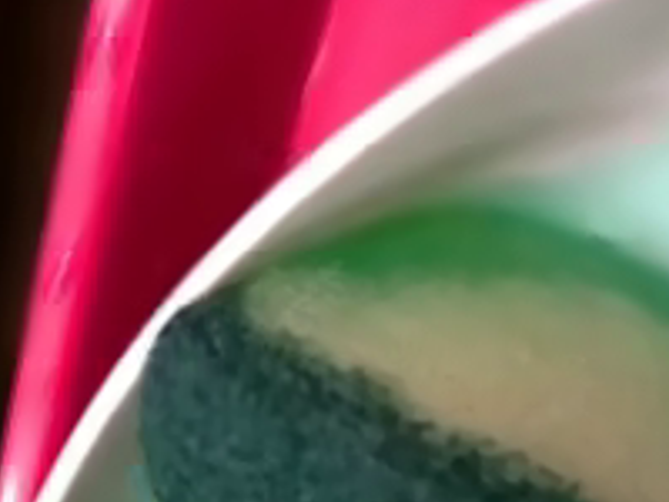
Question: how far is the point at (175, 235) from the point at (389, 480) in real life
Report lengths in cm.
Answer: 2.7 cm

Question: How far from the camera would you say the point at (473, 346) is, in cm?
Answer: 8.0 cm

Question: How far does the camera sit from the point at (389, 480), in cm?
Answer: 7.5 cm

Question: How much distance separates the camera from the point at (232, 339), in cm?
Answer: 8.1 cm

